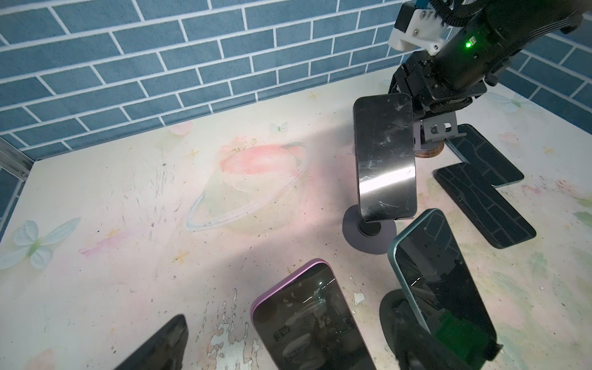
Counting pixel rows from the top of the image, which of the black phone near column 498, row 221 or the purple-edged phone near column 301, row 315 has the higher row index?
[A] the black phone
[B] the purple-edged phone
B

Measuring horizontal pixel position from the image's left edge, is the purple-edged phone near column 301, row 315 nearer to that edge than the black phone near column 498, row 221?
[A] yes
[B] no
A

In 'the black phone near column 498, row 221 is ___ the camera than the purple-edged phone near column 301, row 315', which phrase, closer to or farther from, would make the sentence wrong?
[A] closer to
[B] farther from
A

Suppose a hand presses on the camera-view left side of the black phone near column 498, row 221 and shoves it sideways; will the black phone near column 498, row 221 go away from the gripper or toward the gripper?
[A] away from the gripper
[B] toward the gripper
A

